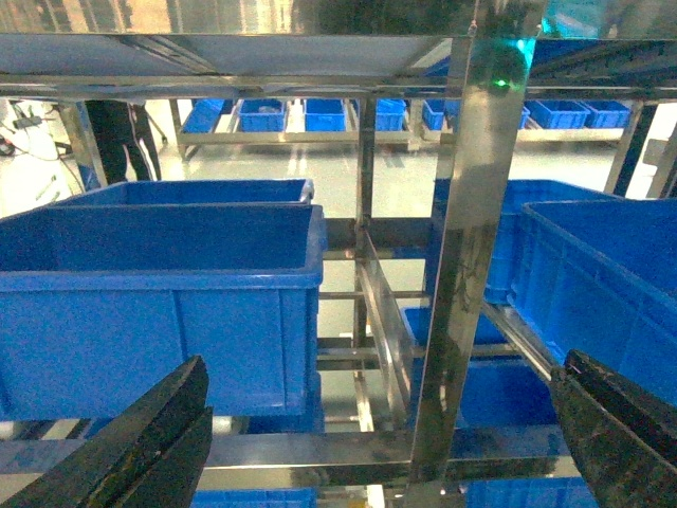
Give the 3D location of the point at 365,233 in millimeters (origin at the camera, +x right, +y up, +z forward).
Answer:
(39, 77, 1031)

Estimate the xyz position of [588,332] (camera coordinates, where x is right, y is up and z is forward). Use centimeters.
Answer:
(27.5, -7.8, 49.0)

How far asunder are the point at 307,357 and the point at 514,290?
0.388 m

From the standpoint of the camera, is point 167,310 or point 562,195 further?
point 562,195

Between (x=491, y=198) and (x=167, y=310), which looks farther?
(x=167, y=310)

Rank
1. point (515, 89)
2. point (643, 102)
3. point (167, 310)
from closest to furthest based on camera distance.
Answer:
1. point (515, 89)
2. point (167, 310)
3. point (643, 102)

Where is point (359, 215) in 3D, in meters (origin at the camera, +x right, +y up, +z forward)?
(0.025, 0.125, 1.075)

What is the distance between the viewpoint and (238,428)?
462 millimetres

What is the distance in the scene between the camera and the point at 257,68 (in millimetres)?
446

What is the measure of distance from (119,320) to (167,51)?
0.250 meters

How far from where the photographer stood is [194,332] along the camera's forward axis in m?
0.427

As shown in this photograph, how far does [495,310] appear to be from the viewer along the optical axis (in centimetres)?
75.0

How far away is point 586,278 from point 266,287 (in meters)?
0.360

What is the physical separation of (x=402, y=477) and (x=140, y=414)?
0.412 metres

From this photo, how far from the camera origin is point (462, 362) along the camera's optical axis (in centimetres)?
35.5

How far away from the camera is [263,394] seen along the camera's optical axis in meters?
0.454

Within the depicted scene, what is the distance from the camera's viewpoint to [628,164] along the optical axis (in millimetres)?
1035

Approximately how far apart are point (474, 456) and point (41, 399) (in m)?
0.454

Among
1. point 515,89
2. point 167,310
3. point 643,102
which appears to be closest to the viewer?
point 515,89

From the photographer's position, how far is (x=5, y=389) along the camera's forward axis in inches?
17.50

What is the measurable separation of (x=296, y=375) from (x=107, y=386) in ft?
0.651

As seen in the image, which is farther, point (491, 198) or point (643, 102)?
point (643, 102)

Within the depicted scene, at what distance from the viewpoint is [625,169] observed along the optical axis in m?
1.041
